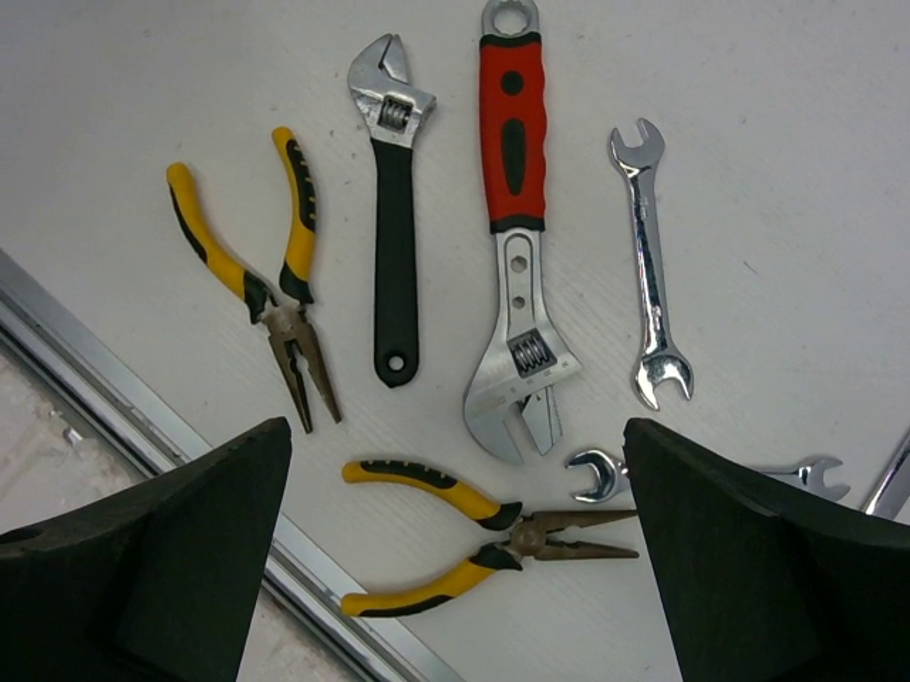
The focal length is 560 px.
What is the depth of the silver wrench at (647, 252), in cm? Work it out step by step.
True size ≈ 12.7 cm
Edges: (635, 148), (663, 380)
Size in pixels = √((663 - 635)² + (380 - 148)²) = 234 px
Distance from the camera = focal length · true size / size in pixels = 560 · 12.7 / 234 = 30.4 cm
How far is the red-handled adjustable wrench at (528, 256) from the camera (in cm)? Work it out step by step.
True size ≈ 22.9 cm
Edges: (519, 462), (538, 32)
Size in pixels = √((538 - 519)² + (462 - 32)²) = 430 px
Distance from the camera = focal length · true size / size in pixels = 560 · 22.9 / 430 = 29.8 cm
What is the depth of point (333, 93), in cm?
30.9
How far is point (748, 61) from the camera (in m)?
0.305
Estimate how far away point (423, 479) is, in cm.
28.9
